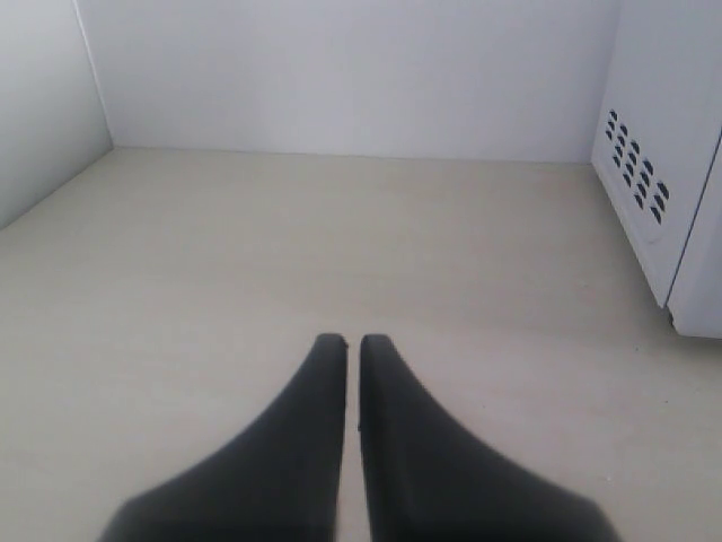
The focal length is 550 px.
Query: Am I right that the surface at column 301, row 410 is closer to the camera than the surface at column 378, row 258, or not? (Y/N)
Result: Y.
Query: From where this photo was taken, how far away is the surface at column 376, row 121?
Result: 662 millimeters.
Query: Figure out whether the surface at column 422, row 169 or the surface at column 542, row 374 is nearer the camera.
Result: The surface at column 542, row 374.
